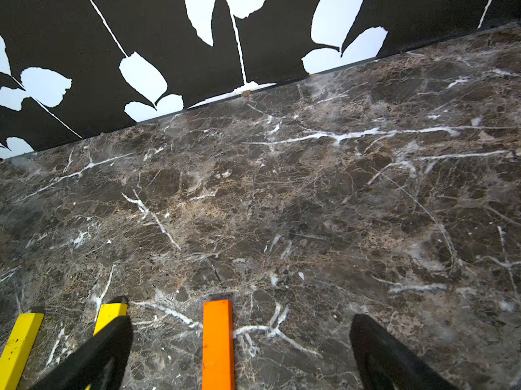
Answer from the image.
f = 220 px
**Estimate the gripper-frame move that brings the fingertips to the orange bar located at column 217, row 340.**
Left by 22 mm, down by 132 mm, forward by 78 mm.

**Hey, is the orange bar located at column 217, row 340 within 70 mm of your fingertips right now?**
No.

